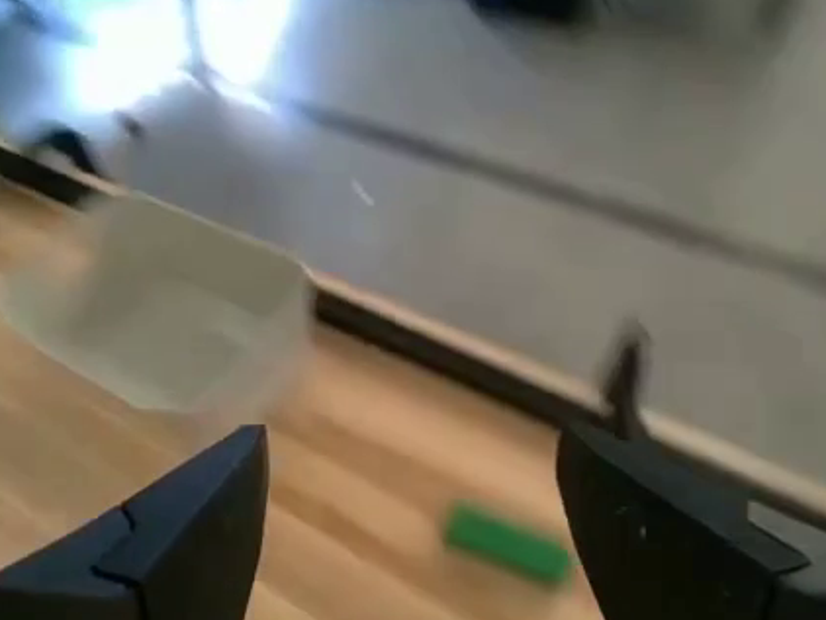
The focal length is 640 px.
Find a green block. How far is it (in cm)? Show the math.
Pixel: (494, 540)
Opposite edges: (449, 520), (568, 570)
Apparent size = sqrt((568 - 449)^2 + (570 - 520)^2) = 129 px
Real size ≈ 7.4 cm
Depth = focal length * real size / apparent size = 640 * 7.4 / 129 = 36.7 cm
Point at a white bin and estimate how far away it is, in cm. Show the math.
Pixel: (159, 300)
Opposite edges: (67, 237), (288, 385)
Apparent size = sqrt((288 - 67)^2 + (385 - 237)^2) = 266 px
Real size ≈ 20.6 cm
Depth = focal length * real size / apparent size = 640 * 20.6 / 266 = 49.6 cm
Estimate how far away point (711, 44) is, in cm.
224.6
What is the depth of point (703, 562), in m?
0.068
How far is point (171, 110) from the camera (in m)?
2.223
